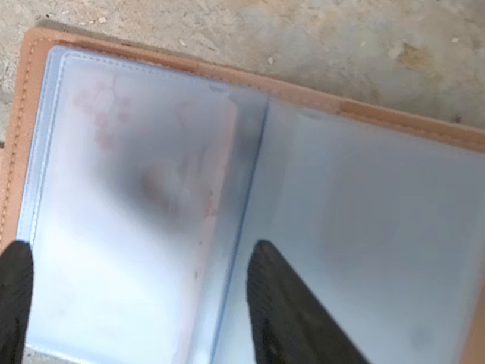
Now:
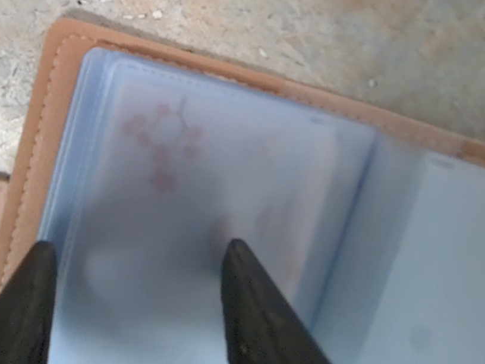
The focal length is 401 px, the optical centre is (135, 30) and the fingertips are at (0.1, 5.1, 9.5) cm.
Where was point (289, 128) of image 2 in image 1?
[194, 96]
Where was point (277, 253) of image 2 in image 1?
[196, 195]
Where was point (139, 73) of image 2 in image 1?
[86, 61]
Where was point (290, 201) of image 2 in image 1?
[202, 153]
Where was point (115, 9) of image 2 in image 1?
[72, 18]
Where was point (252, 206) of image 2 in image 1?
[173, 158]
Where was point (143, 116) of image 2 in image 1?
[86, 92]
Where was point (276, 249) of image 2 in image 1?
[195, 192]
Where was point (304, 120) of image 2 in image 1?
[205, 89]
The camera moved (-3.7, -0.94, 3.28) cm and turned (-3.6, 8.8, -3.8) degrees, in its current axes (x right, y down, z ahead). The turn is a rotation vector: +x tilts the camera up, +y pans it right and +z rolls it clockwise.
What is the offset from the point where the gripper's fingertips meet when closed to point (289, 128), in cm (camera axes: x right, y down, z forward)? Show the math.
Match in image 1: (194, 96)
Lens distortion: small
With the camera's turn undone = (194, 96) rotated by (3.6, -8.8, 3.8) degrees = (128, 71)
Shift in x = 128 - 289 = -161 px
Pixels from centre = 128 - 135 = -7 px
Depth = (focal length · move right - pixels from centre · move ahead) / shift = (401 · (-3.7) - (-7) · 3.28) / (-161) = (-1483.7 - (-22.96)) / (-161) = -1460.74 / (-161) = 9.1 cm
Right of the camera = (x - centre x) · depth / focal length = (289 - 135) · 9.1 / 401 = 3.5 cm
Down from the camera = (y - centre y) · depth / focal length = (128 - 30) · 9.1 / 401 = 2.2 cm
From the fingertips = (right, down, depth) - fingertips = (3.5, 2.2, 9.1) - (0.1, 5.1, 9.5) = (3.4, -2.9, -0.4) cm
Between the fingers? no
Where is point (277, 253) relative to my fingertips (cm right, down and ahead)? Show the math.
Match in image 1: (196, 195)
Lens distortion: small
With the camera's turn undone = (196, 195) rotated by (3.6, -8.8, 3.8) degrees = (123, 166)
Shift in x = 123 - 277 = -154 px
Pixels from centre = 123 - 135 = -12 px
Depth = (focal length · move right - pixels from centre · move ahead) / shift = (401 · (-3.7) - (-12) · 3.28) / (-154) = (-1483.7 - (-39.36)) / (-154) = -1444.34 / (-154) = 9.4 cm
Right of the camera ≈ 3.3 cm
Down from the camera ≈ 4.8 cm
From the fingertips = (right, down, depth) - fingertips = (3.3, 4.8, 9.4) - (0.1, 5.1, 9.5) = (3.2, -0.3, -0.1) cm
Between the fingers? maybe
